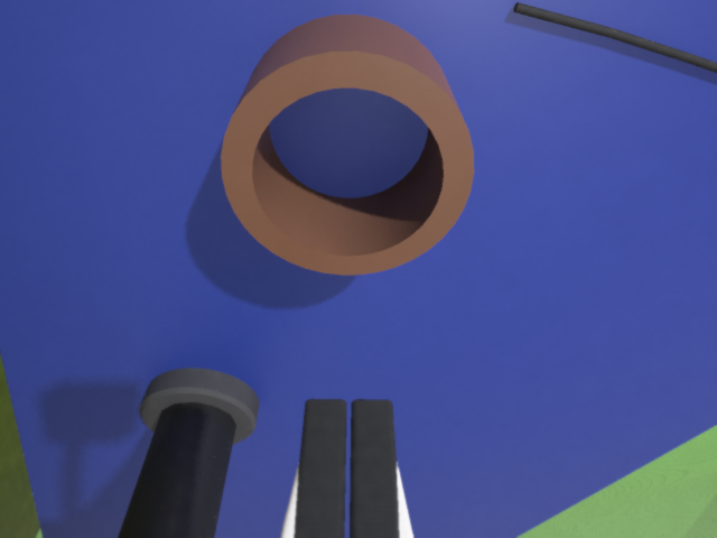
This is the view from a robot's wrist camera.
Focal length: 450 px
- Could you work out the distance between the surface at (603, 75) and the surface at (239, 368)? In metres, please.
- 0.293 m
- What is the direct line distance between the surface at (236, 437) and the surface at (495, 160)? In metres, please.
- 0.297 m
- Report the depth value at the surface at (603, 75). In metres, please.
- 0.200 m
